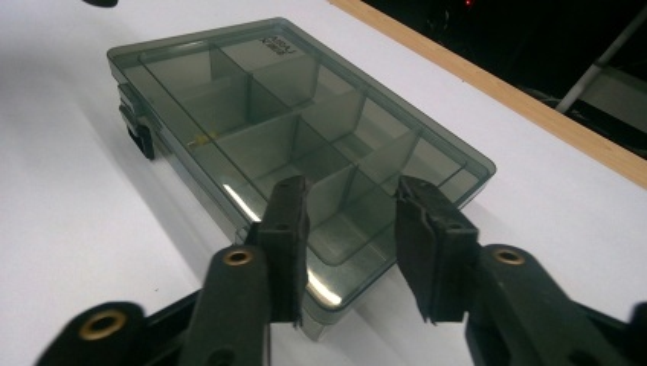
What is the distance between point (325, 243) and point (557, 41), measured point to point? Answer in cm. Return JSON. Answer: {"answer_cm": 178.9}
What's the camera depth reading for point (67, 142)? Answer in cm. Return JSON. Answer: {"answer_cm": 20.3}
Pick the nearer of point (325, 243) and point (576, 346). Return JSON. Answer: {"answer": "point (576, 346)"}
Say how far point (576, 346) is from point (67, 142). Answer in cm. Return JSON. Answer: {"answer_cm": 25.3}
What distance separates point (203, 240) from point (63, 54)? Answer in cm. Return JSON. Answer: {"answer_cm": 21.1}
